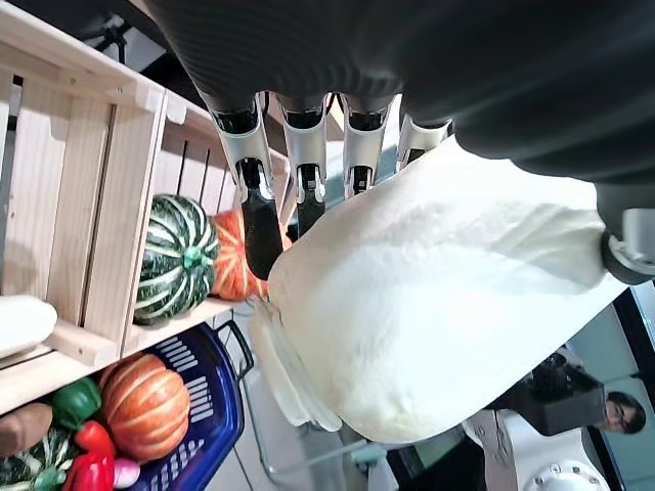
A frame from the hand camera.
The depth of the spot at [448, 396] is 10 cm.
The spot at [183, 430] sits 70 cm from the camera.
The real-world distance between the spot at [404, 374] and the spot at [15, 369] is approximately 49 cm.
